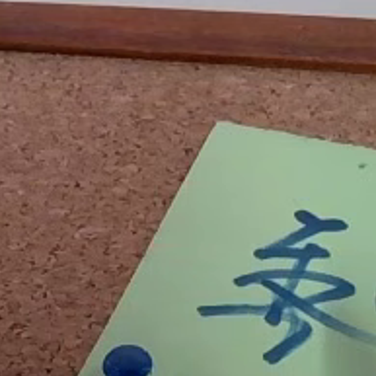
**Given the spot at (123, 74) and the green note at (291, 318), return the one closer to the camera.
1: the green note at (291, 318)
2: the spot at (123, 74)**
1: the green note at (291, 318)

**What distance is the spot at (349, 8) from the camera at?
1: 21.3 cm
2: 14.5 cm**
1: 21.3 cm

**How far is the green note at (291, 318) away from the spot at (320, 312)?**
0.5 cm

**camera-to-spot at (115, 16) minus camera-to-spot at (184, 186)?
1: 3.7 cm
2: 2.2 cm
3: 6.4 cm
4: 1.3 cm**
1: 3.7 cm

